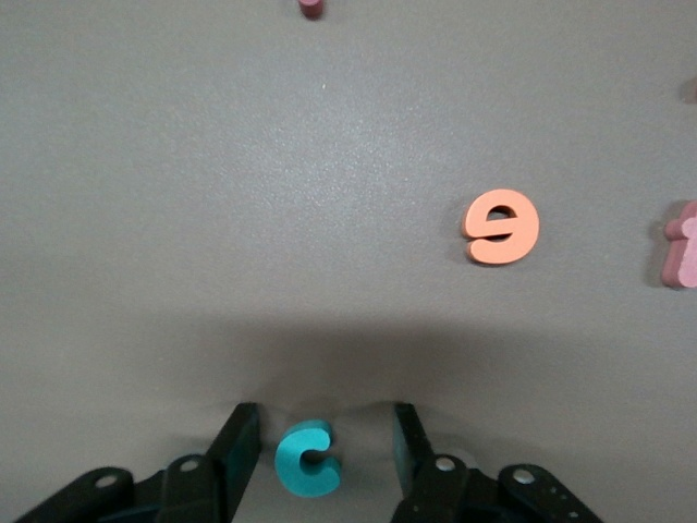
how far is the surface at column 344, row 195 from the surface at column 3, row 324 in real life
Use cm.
13.4
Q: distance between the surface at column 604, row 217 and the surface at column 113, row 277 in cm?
17.8
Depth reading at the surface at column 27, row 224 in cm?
15.3
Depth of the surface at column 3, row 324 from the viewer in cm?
15.4
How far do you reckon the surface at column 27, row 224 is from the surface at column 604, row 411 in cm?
22.1
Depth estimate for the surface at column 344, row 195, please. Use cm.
15.1
